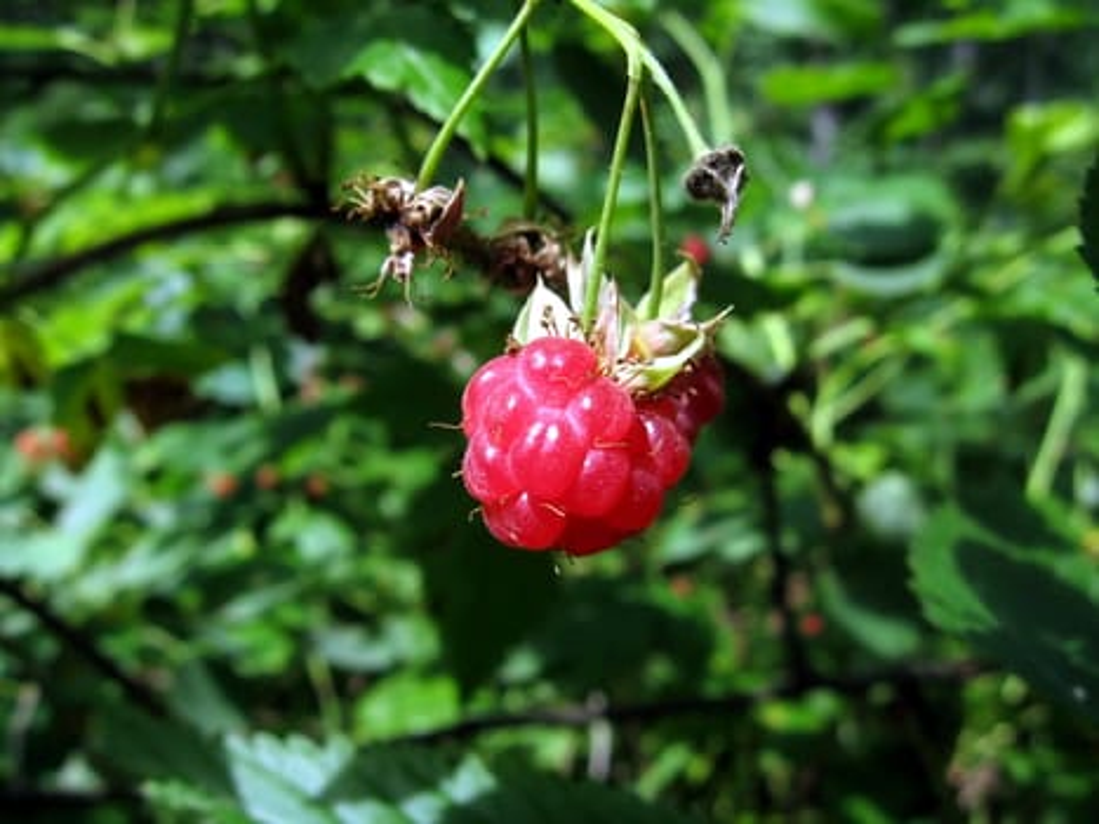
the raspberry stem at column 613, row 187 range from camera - 13.6 centimetres.
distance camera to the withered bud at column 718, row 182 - 14.0 centimetres.
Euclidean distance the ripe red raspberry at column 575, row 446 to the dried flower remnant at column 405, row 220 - 2.5 centimetres.
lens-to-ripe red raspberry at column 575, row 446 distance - 13.6 centimetres.
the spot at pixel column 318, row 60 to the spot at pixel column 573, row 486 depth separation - 4.1 centimetres.
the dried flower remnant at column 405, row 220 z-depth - 14.8 centimetres.
